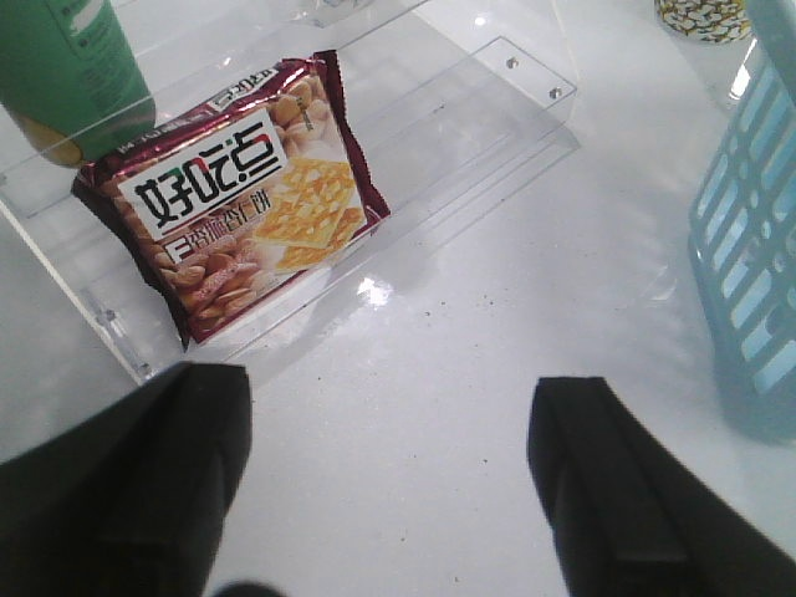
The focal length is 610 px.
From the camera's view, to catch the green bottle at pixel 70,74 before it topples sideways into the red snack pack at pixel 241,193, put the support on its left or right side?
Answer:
Right.
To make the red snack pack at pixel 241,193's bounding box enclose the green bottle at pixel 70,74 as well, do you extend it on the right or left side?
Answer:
Left.
